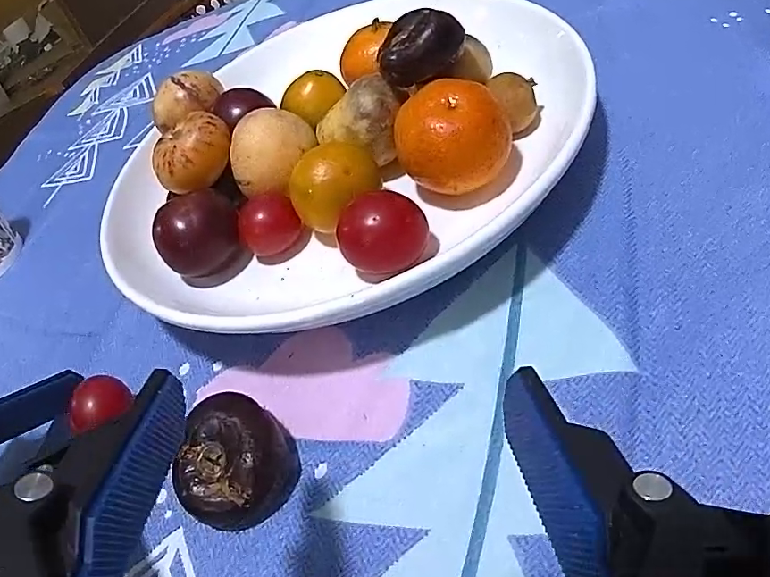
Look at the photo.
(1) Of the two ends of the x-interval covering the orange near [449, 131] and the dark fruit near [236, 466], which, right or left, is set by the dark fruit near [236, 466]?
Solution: left
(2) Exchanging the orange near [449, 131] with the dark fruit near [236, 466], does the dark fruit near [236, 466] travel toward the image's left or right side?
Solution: right
